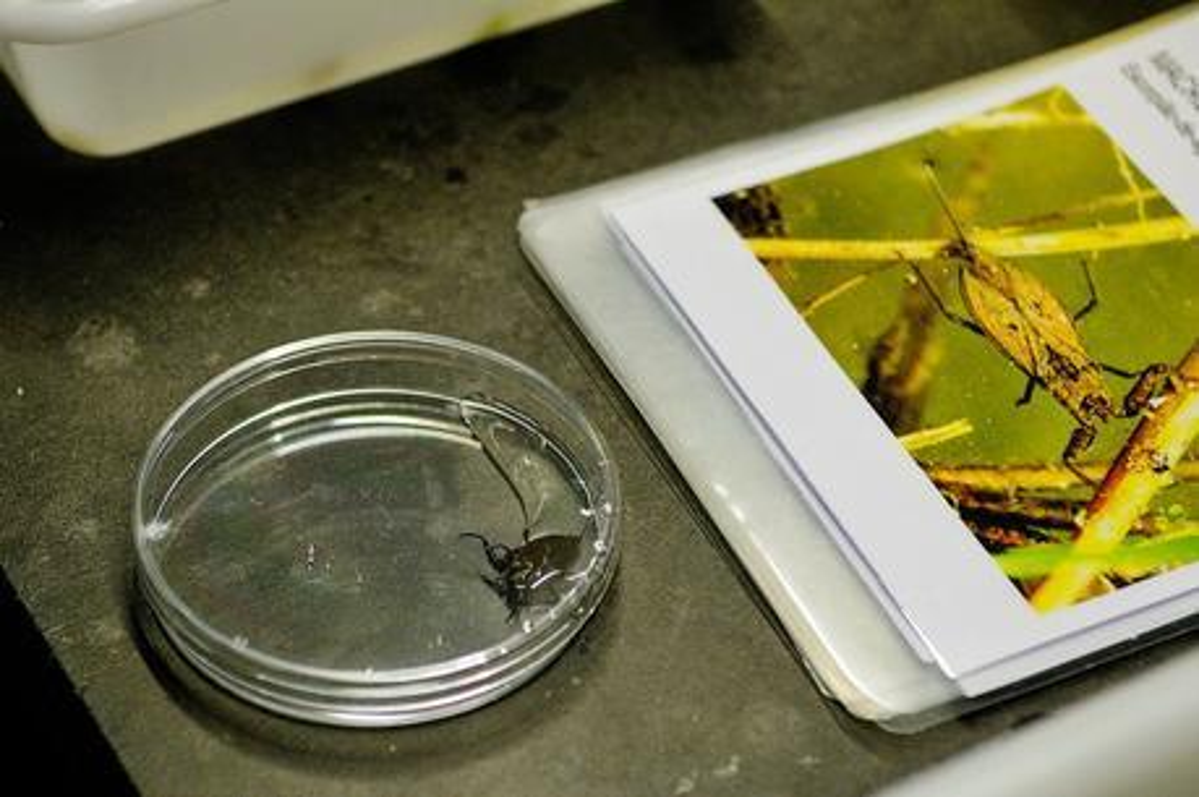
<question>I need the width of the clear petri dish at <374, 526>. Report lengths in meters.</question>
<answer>0.089 meters</answer>
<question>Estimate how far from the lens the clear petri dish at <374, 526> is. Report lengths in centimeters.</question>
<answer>53.8 centimeters</answer>
